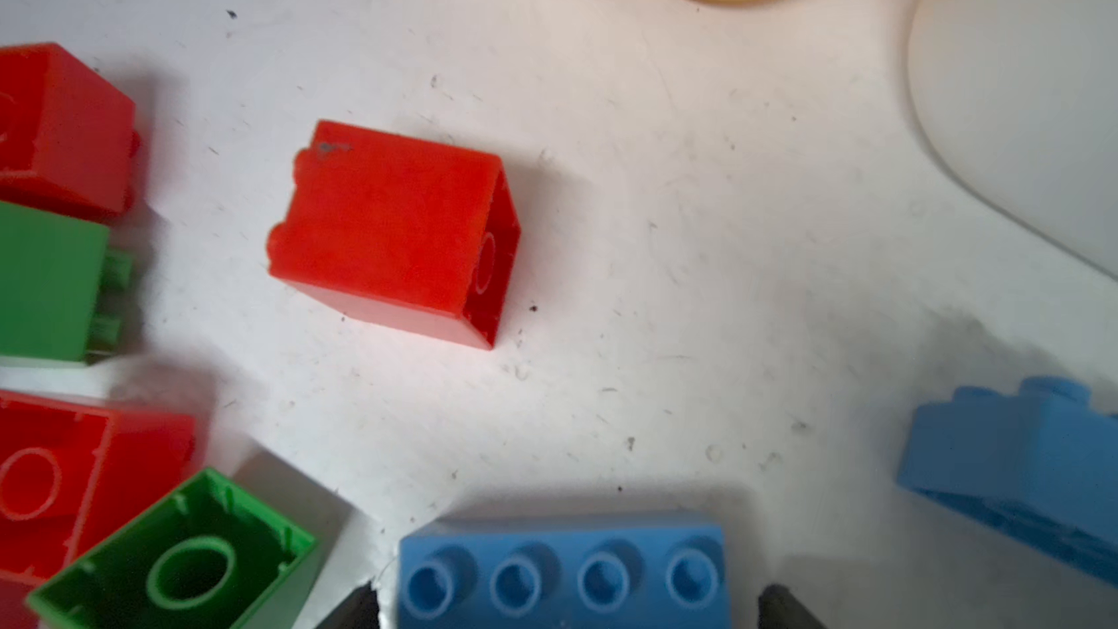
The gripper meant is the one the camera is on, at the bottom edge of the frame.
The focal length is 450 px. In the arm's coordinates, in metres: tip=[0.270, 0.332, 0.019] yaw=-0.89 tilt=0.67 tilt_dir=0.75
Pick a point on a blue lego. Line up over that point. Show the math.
Blue lego: at (565, 620)
Where the gripper would land: (565, 607)
Offset right in the image ≈ 0.001 m
Offset up in the image ≈ 0.001 m
Image right, in the arm's axes = (cos(yaw), sin(yaw)) = (cos(-0.89), sin(-0.89)) = (0.629, -0.777)
Image up, in the arm's axes = (-sin(yaw), cos(yaw)) = (0.777, 0.629)
Move = offset right × image right + offset up × image up = 0.001 × (0.629, -0.777) + 0.001 × (0.777, 0.629) = (0.001, 0.000) m
New position = tip + move = (0.270, 0.332) + (0.001, 0.000) = (0.271, 0.332) m
Length of the move = √(0.001² + 0.000²) = 0.001 m
Already lined up (within 0.02 m)? 0.001 < 0.02, so yes
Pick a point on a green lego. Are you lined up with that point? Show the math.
Green lego: at (180, 601)
Where the gripper would land: (565, 607)
Offset right in the image ≈ -0.078 m
Offset up in the image ≈ 0.003 m
Image right, in the arm's axes = (cos(yaw), sin(yaw)) = (cos(-0.89), sin(-0.89)) = (0.629, -0.777)
Image up, in the arm's axes = (-sin(yaw), cos(yaw)) = (0.777, 0.629)
Move = offset right × image right + offset up × image up = -0.078 × (0.629, -0.777) + 0.003 × (0.777, 0.629) = (-0.047, 0.062) m
New position = tip + move = (0.270, 0.332) + (-0.047, 0.062) = (0.223, 0.394) m
Length of the move = √((-0.047)² + 0.062²) = 0.078 m
Lined up (within 0.02 m)? 0.078 ≥ 0.02, so no
